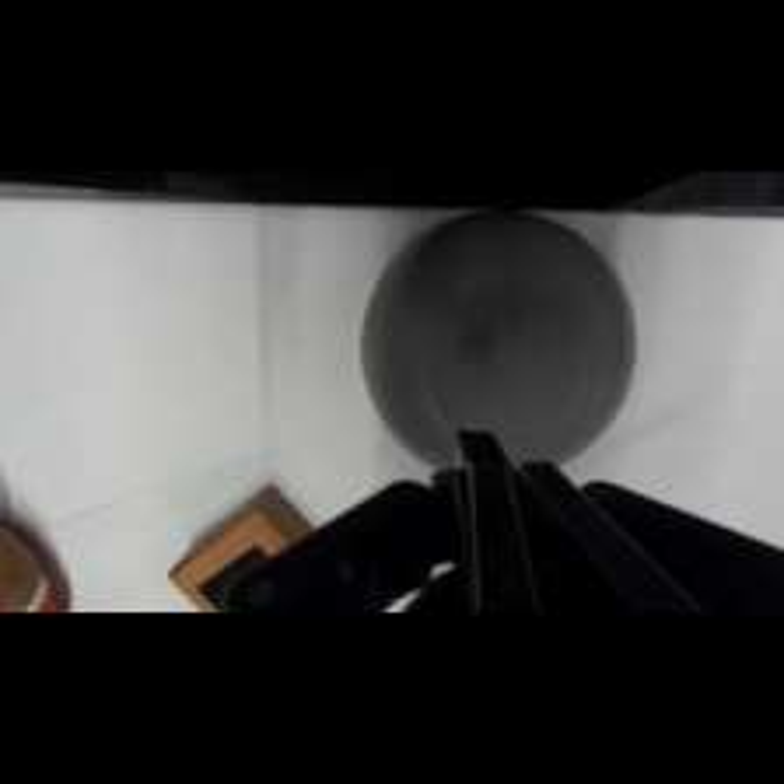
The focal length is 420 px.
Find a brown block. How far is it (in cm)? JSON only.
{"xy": [267, 526], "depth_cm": 28.4}
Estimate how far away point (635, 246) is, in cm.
26.2
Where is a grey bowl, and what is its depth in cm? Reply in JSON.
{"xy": [512, 327], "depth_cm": 22.4}
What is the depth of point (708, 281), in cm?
26.4
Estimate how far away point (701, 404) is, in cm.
28.2
